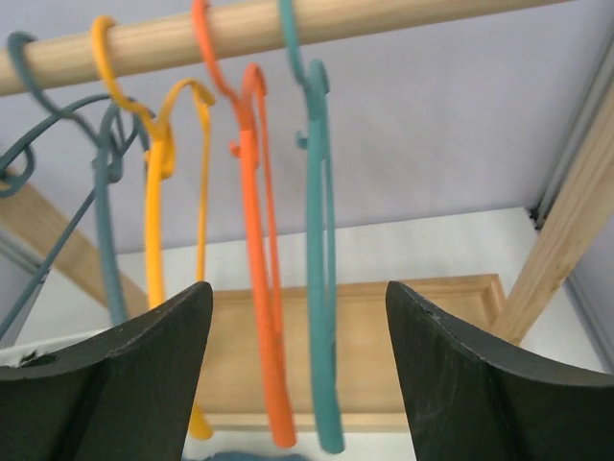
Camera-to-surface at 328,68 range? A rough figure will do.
Approximately 557 millimeters.
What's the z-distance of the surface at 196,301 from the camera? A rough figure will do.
Close to 123 millimeters.
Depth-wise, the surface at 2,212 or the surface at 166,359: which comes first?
The surface at 166,359 is the nearer one.
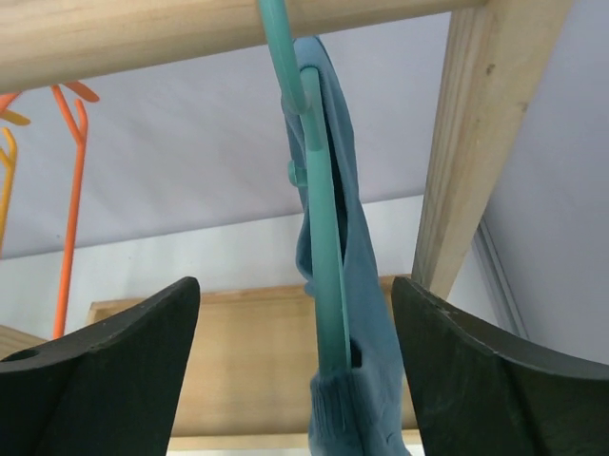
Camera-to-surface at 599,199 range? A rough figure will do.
Approximately 377 millimeters.
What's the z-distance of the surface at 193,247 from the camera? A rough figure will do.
Close to 756 millimeters.
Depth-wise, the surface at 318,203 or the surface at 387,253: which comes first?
The surface at 318,203 is the nearer one.
